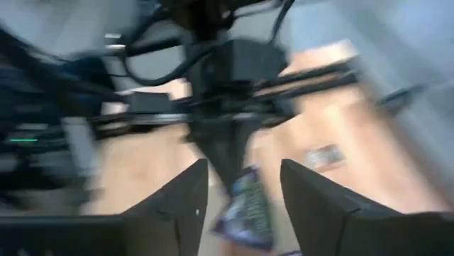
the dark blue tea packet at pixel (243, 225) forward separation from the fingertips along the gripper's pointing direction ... 48 millimetres.
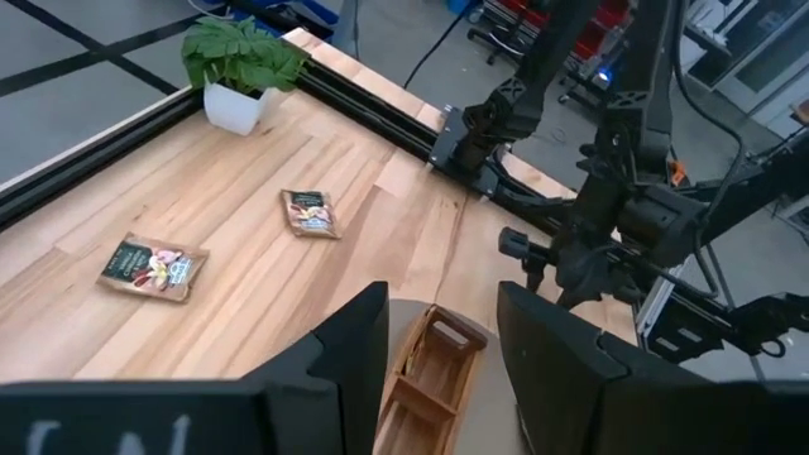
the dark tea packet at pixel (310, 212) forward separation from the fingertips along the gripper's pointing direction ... 384 millimetres.
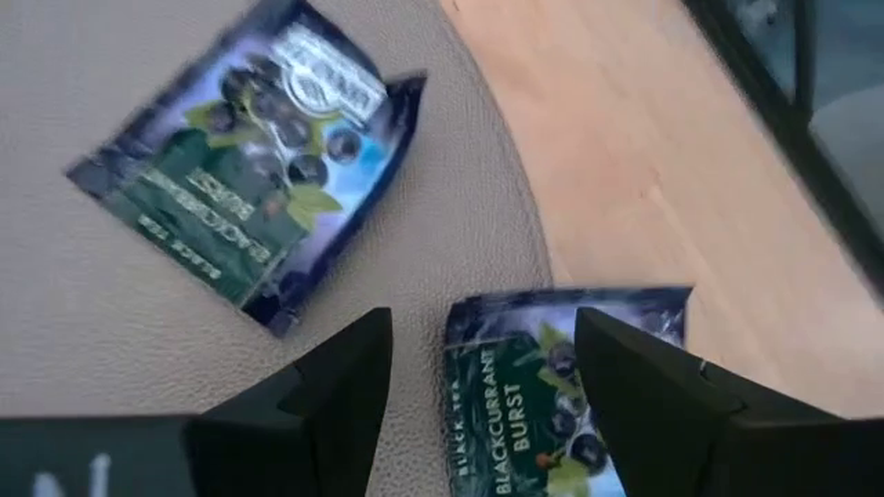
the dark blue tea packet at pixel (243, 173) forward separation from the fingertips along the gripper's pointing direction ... 16 millimetres.
